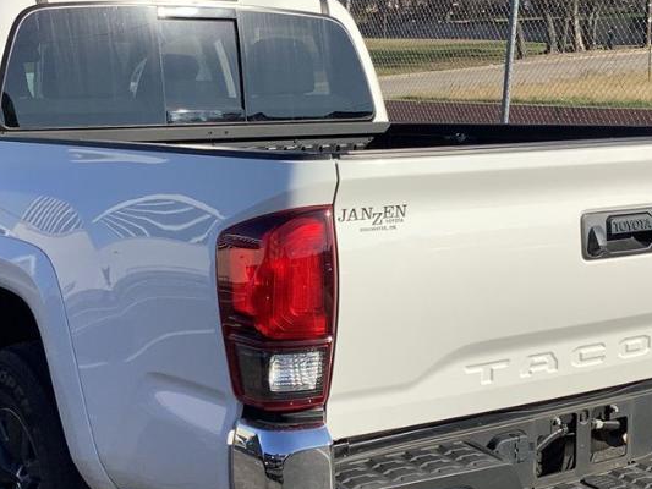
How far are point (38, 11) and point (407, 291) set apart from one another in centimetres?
210

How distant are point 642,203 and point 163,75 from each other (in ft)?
6.68

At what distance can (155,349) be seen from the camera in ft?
8.86

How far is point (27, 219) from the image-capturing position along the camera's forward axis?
126 inches

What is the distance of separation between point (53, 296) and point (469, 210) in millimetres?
1186

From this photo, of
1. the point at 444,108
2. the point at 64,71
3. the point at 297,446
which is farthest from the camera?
the point at 444,108

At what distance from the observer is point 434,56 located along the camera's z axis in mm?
14813

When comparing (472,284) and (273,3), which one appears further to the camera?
(273,3)

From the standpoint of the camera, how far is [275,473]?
2435 millimetres

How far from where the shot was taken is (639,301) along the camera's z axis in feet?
9.87

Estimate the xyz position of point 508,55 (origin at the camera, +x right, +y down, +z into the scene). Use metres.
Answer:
(1.63, -1.69, 9.91)

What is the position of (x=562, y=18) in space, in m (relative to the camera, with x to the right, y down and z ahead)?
(2.98, -2.86, 14.07)

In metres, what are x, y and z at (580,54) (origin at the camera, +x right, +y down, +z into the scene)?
(3.08, -2.30, 13.47)

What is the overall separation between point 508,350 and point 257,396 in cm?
71

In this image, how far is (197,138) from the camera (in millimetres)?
4349

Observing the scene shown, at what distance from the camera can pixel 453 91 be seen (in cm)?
1482

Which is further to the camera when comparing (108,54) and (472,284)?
(108,54)

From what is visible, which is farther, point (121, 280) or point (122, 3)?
point (122, 3)

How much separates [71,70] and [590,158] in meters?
2.07

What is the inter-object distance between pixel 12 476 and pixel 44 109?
1374mm

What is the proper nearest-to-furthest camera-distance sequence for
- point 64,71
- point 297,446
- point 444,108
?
1. point 297,446
2. point 64,71
3. point 444,108

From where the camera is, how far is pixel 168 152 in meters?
2.71

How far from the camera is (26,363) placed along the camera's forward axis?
3183mm
